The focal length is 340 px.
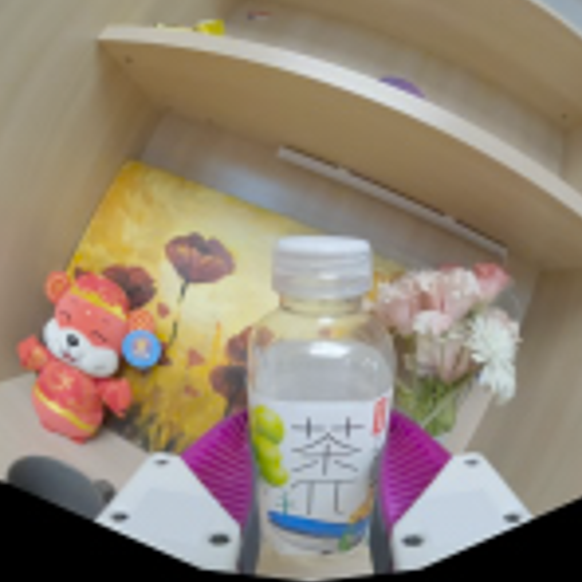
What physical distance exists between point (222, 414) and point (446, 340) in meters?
0.300

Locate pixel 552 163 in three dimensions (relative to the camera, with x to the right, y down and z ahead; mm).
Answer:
(509, -243, 490)

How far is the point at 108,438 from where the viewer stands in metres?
0.421

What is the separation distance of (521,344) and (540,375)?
9.3 centimetres

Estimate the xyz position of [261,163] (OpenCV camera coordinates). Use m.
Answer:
(-0.050, -0.206, 0.531)

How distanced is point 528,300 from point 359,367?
1.838 feet

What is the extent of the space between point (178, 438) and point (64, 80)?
49.4cm

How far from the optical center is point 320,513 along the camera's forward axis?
117 mm

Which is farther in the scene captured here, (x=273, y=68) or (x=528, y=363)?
(x=528, y=363)

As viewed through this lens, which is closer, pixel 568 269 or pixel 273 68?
pixel 273 68

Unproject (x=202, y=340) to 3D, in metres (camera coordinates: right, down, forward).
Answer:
(-0.121, 0.068, 0.458)

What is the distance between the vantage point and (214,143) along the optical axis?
53.5 cm

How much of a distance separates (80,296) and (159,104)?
1.151ft

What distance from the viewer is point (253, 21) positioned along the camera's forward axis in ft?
1.719

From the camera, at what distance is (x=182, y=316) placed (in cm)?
46.4

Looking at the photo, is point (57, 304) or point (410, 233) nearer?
point (57, 304)

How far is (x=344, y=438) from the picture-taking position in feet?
0.366

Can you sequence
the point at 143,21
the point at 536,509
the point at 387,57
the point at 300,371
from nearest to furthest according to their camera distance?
the point at 300,371 < the point at 536,509 < the point at 143,21 < the point at 387,57

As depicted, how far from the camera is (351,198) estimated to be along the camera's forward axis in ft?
1.715

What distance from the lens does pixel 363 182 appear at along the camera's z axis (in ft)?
1.603

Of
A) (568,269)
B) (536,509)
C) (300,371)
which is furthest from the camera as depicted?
(568,269)

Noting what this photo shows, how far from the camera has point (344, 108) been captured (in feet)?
1.029

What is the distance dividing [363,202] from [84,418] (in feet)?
1.691
